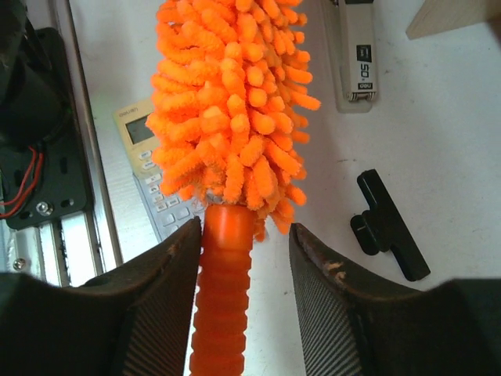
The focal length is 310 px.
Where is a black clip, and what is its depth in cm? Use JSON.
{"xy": [381, 231], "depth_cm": 25.5}
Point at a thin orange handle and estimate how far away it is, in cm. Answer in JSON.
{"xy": [218, 341], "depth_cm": 12.8}
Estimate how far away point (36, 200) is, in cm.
26.5
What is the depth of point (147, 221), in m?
0.271
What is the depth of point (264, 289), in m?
0.257
